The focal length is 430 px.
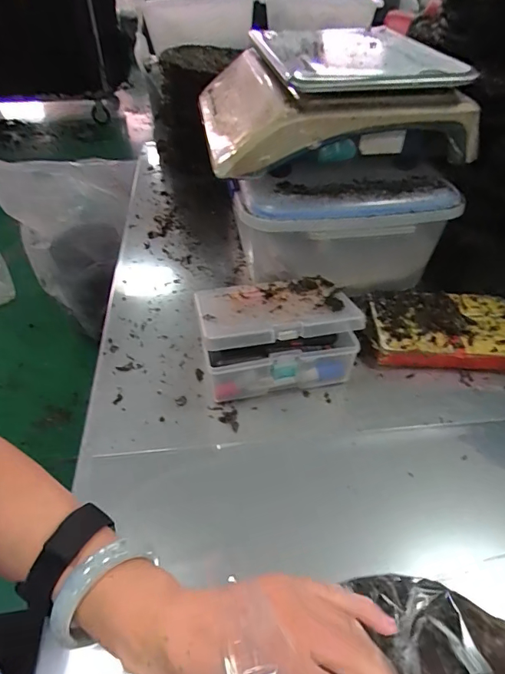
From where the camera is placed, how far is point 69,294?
1338 mm

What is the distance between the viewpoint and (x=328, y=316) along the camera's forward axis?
1.538 ft

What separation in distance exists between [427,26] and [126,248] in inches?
26.76

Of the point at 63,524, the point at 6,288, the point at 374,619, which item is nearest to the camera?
the point at 374,619

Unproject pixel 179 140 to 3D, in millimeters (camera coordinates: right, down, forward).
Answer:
(-170, -460, 1004)

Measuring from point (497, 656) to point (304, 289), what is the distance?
0.384 meters

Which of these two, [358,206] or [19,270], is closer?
[358,206]

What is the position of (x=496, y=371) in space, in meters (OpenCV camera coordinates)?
(0.306, 0.043, 0.535)

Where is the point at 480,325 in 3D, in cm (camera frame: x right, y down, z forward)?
(29.6, -1.5, 55.6)

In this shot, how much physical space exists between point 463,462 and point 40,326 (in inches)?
61.50

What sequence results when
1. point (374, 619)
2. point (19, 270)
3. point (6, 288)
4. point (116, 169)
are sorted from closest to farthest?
point (374, 619) < point (116, 169) < point (6, 288) < point (19, 270)

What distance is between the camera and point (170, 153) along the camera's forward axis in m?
1.008

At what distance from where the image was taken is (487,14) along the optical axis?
2.098 feet

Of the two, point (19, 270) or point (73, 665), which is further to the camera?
point (19, 270)

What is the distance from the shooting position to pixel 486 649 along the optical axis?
0.256 meters

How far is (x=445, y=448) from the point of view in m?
0.461

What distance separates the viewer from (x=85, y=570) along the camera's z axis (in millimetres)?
272

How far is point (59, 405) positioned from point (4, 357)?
37.9 centimetres

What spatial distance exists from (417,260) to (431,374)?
0.640 feet

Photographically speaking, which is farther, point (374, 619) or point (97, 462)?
point (97, 462)

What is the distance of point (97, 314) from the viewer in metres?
1.388

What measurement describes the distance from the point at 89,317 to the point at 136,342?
0.898 meters

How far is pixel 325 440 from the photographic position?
1.555ft
